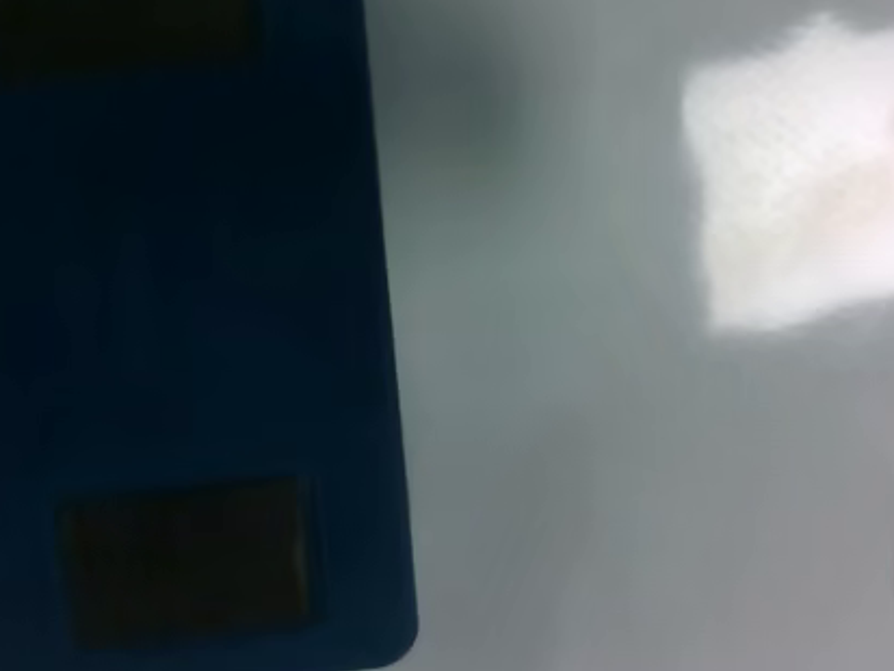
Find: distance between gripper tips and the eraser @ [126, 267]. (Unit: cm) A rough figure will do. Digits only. 5
